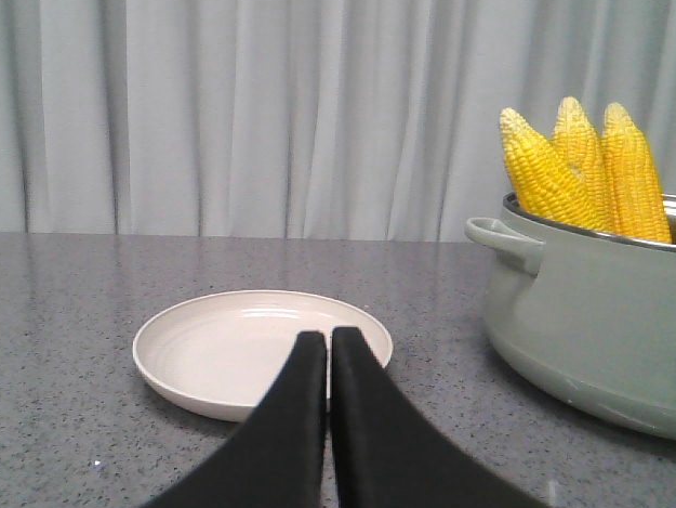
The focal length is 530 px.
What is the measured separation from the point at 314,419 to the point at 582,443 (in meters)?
0.342

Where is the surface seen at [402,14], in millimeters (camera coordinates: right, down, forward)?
(92, -341, 758)

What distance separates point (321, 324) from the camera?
0.492 m

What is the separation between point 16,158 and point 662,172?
99.4 centimetres

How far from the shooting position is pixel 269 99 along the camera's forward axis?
0.767 meters

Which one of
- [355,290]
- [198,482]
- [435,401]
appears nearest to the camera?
[198,482]

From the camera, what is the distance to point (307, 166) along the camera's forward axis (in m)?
0.809

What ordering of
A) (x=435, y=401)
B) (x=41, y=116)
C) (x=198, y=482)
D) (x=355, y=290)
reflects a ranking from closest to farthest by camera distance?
(x=198, y=482), (x=435, y=401), (x=355, y=290), (x=41, y=116)

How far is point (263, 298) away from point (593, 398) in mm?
288

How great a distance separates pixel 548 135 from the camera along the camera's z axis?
838mm

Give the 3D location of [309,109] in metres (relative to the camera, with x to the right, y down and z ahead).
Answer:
(-0.042, -0.213, 0.787)

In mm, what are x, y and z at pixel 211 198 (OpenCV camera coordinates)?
(-192, -84, 807)

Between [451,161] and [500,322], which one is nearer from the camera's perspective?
[500,322]

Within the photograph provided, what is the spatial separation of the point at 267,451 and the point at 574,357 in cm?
33.8

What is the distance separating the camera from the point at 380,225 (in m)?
0.849

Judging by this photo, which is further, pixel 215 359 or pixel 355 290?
pixel 355 290

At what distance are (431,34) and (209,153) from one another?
365mm

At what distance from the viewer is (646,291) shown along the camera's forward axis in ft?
1.090

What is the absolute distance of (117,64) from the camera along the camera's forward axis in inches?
29.14

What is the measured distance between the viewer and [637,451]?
360 mm

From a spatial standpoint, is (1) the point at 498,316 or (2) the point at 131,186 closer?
(1) the point at 498,316

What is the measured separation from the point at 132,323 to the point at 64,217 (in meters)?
0.366

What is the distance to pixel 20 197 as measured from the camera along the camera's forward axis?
77.4 cm
